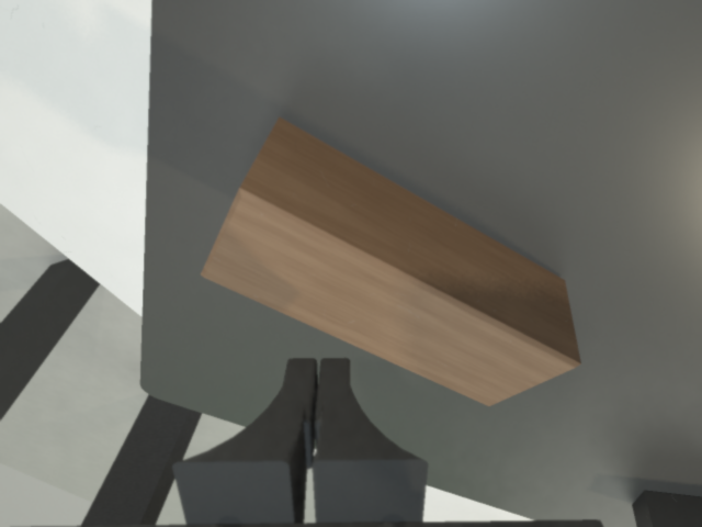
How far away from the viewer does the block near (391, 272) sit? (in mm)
Estimated at 130 millimeters.
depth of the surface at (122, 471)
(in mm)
1739 millimeters, roughly.
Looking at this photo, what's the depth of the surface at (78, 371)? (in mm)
I'd estimate 1987 millimeters.
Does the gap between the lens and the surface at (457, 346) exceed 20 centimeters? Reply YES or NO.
NO
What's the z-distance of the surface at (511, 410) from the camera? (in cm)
The depth is 25.9 centimeters.
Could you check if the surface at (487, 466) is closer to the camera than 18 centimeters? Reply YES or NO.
NO
